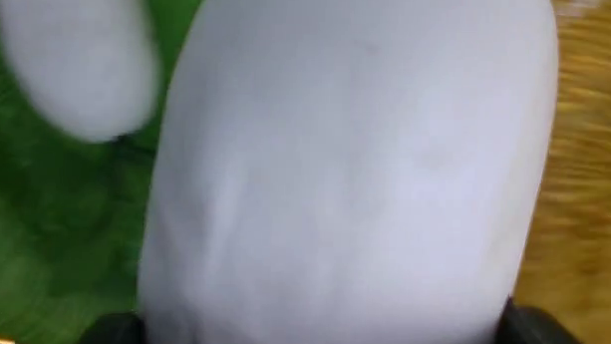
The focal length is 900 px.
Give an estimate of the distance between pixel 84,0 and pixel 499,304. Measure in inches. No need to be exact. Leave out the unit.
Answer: 9
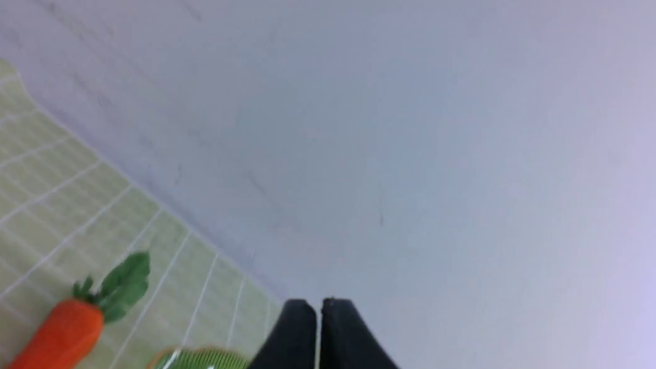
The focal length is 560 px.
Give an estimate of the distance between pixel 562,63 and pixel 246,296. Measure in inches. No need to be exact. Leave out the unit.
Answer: 19
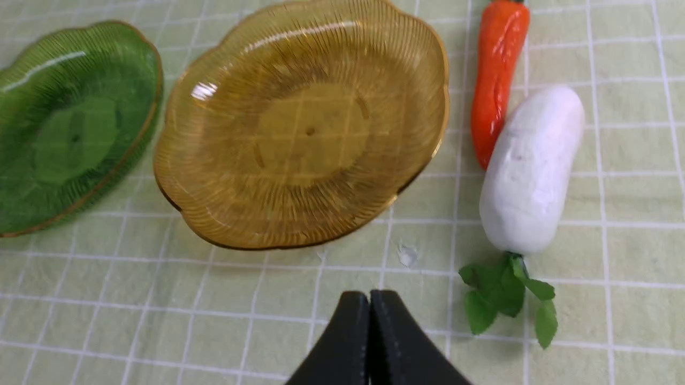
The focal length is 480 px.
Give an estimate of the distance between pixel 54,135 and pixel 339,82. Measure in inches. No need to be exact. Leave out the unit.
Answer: 12
